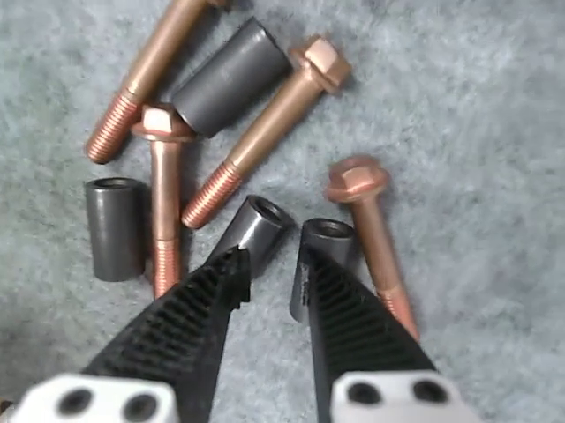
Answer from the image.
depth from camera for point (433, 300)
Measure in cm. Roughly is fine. 14 cm
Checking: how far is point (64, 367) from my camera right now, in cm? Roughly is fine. 17 cm
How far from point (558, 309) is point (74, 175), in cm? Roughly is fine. 17 cm
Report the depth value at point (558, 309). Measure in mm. 136 mm
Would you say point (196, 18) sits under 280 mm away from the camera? yes
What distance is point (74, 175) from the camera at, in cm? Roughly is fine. 14 cm
